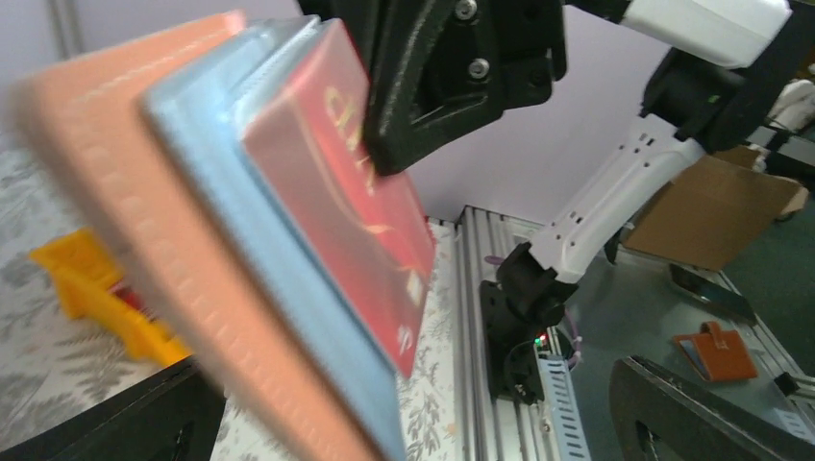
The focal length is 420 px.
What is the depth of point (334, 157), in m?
0.090
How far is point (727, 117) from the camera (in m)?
0.373
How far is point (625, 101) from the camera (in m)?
0.698
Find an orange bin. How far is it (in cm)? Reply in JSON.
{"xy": [77, 263], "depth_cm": 44.7}
